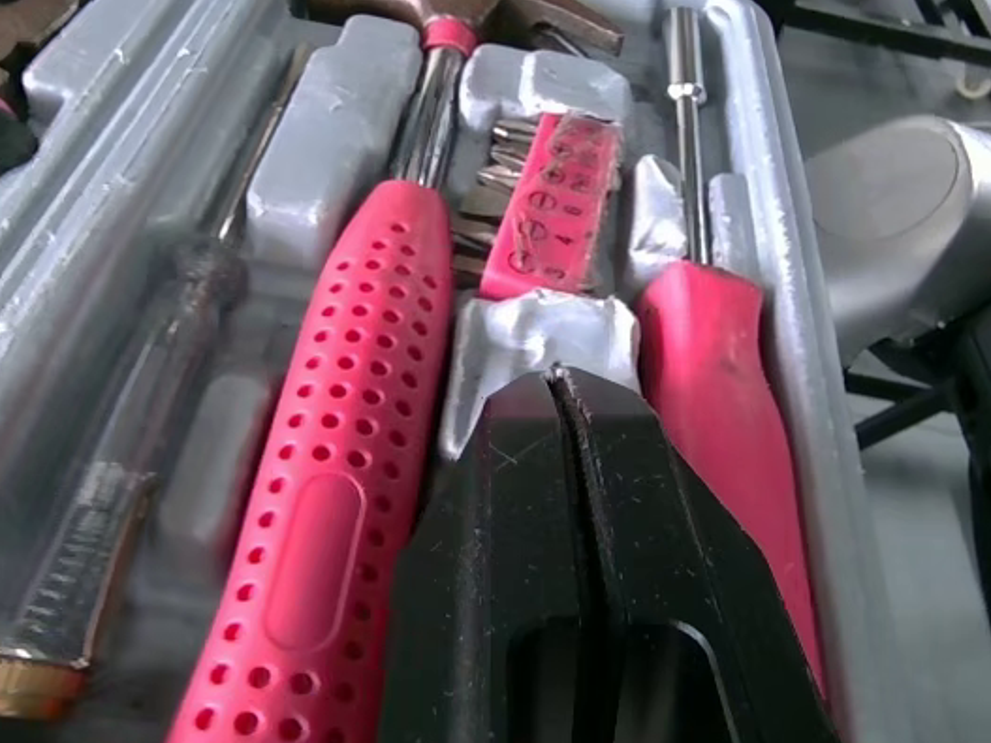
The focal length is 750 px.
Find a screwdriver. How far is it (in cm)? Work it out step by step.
Pixel: (706, 386)
Opposite edges: (642, 367), (759, 347)
Size in pixels = √((759 − 642)² + (367 − 347)²) = 119 px
True size ≈ 1.9 cm
Depth = focal length × true size / size in pixels = 750 × 1.9 / 119 = 12.0 cm
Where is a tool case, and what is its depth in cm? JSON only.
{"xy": [151, 89], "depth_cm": 13.1}
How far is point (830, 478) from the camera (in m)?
0.107
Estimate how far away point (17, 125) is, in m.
0.125
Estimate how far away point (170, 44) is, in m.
0.140
